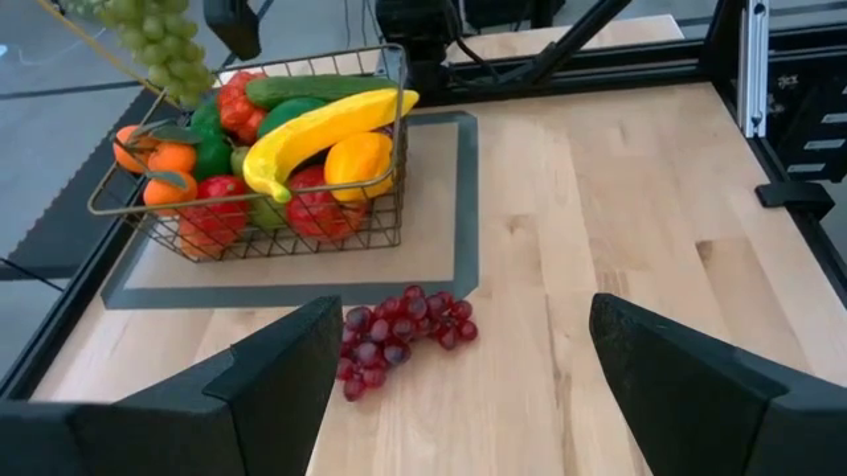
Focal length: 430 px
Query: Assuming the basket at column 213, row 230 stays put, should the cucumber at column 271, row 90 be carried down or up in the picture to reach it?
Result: down
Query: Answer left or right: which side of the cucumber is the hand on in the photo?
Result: right
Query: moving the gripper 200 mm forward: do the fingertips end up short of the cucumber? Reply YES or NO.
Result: YES
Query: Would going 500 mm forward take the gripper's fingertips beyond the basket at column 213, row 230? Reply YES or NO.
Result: YES
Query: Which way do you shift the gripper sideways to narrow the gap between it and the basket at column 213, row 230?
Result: left
